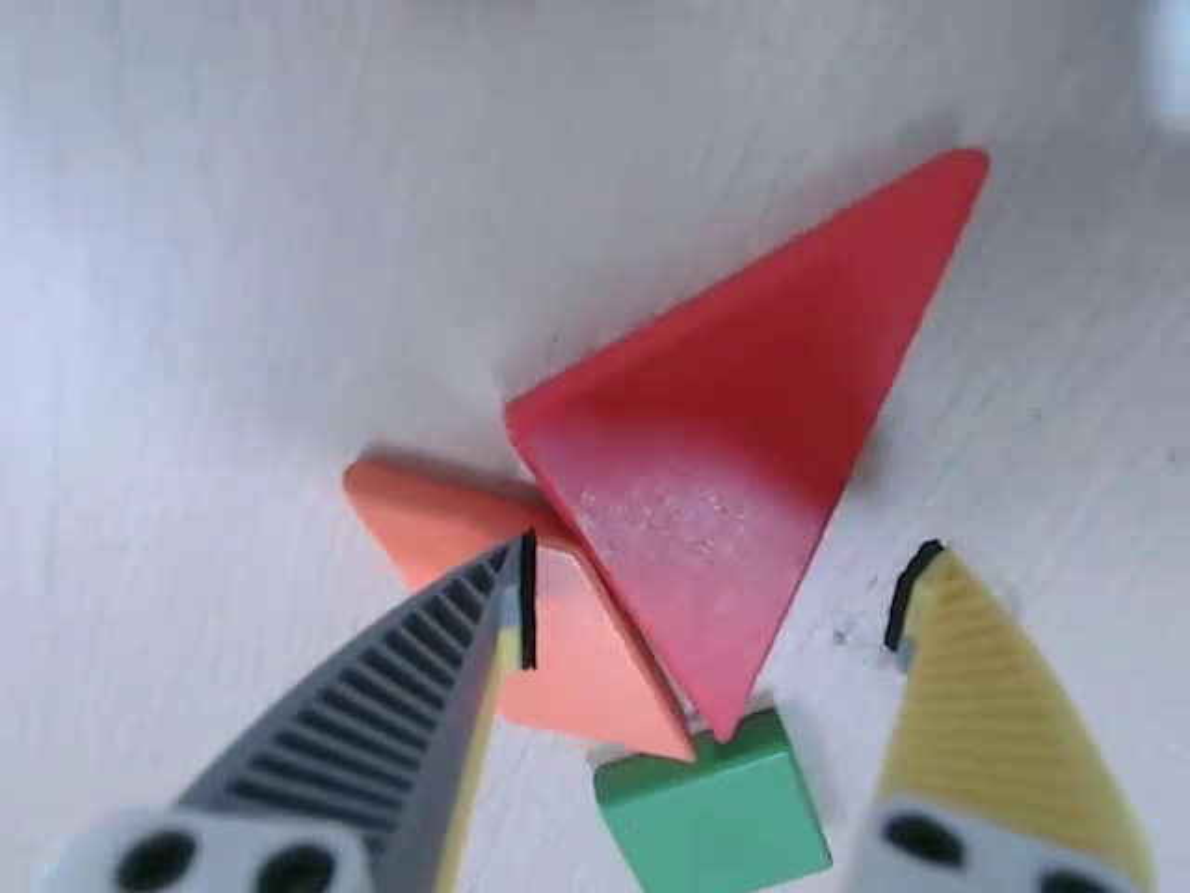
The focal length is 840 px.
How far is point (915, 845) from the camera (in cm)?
7.6
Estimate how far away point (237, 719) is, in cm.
14.0
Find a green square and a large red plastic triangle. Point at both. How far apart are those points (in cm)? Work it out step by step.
Green square: at (716, 817), depth ≈ 15.1 cm
Large red plastic triangle: at (742, 466), depth ≈ 12.0 cm
Difference across the image ≈ 6.4 cm
Depth difference = 15.1 − 12.0 = 3.1 cm
Straight-line distance = √(difference across the image² + depth difference²) = √(6.4² + 3.1²) = 7.1 cm
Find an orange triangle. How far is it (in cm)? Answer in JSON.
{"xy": [575, 640], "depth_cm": 13.4}
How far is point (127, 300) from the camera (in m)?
0.107
